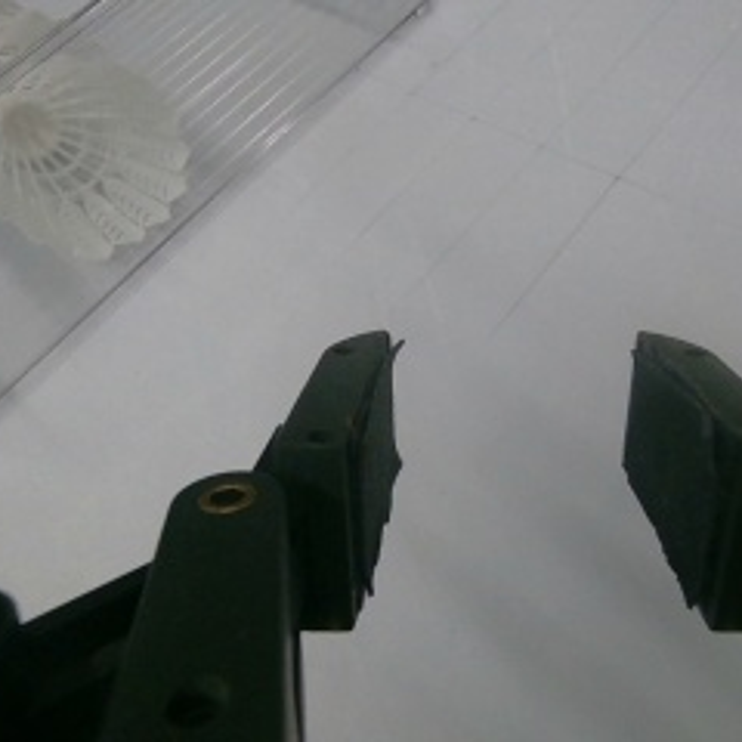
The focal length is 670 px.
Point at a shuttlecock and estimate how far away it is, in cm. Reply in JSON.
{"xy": [69, 153], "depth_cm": 25.8}
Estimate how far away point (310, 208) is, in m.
0.24
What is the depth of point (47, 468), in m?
0.20
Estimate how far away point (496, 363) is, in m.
0.19
